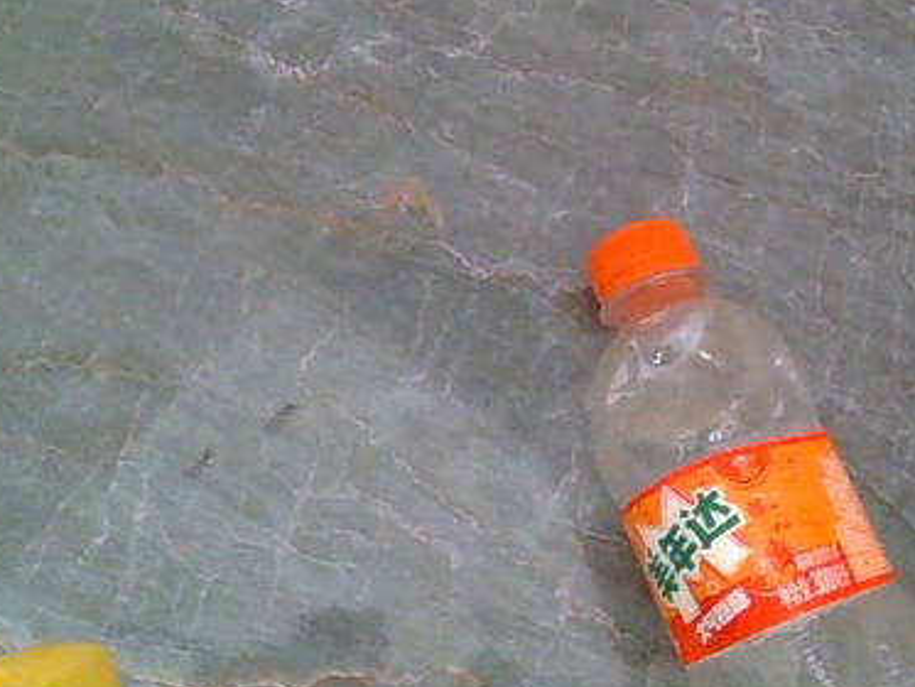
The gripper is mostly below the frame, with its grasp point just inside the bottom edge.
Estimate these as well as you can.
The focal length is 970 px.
Operator: left or right for the orange-label bottle at pixel (756, 536)
Robot: right
Operator: How much more forward travel do the fingers need to be level with the orange-label bottle at pixel (756, 536) (mm)? No need to be exact. Leave out the unit.
Robot: 108
